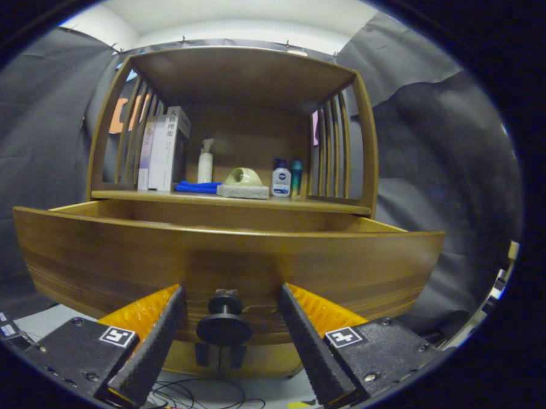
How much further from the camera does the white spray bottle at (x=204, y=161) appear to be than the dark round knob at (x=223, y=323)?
18.5 inches
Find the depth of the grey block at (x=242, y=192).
12.3 inches
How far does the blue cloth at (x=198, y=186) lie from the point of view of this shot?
18.8 inches
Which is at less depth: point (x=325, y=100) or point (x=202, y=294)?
point (x=202, y=294)
